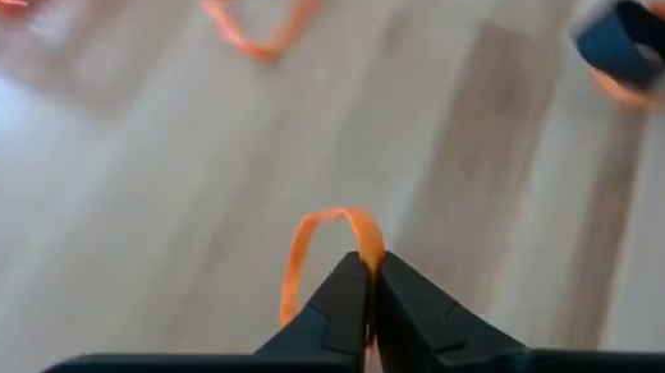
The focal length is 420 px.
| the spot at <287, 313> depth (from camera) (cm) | 16 |
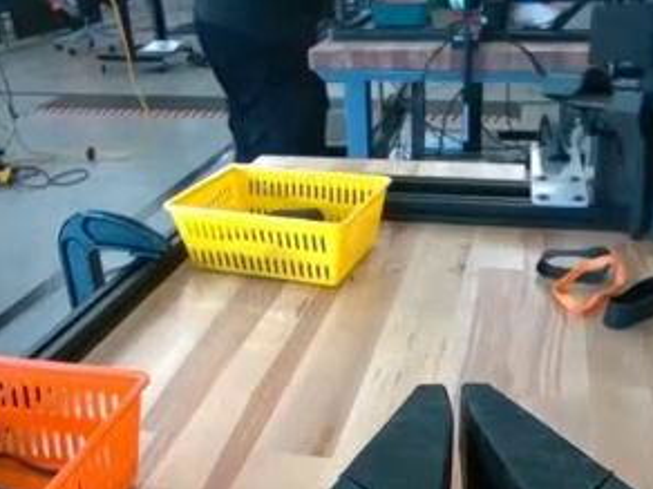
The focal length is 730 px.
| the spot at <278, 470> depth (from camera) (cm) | 37 |
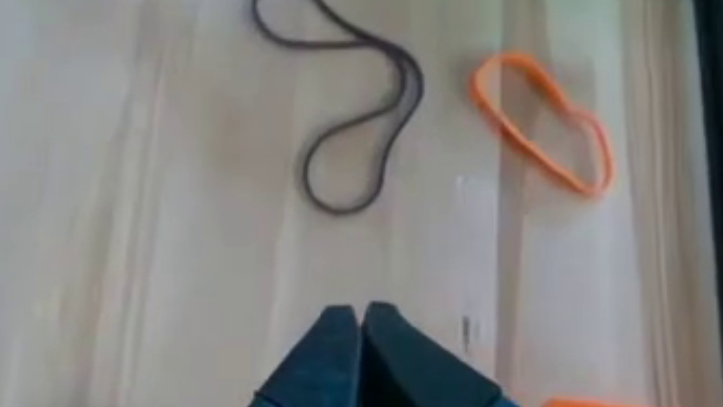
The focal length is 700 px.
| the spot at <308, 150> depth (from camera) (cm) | 28 |
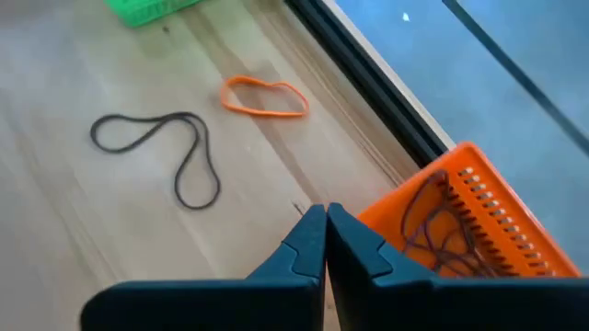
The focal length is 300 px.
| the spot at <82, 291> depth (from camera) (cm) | 20 |
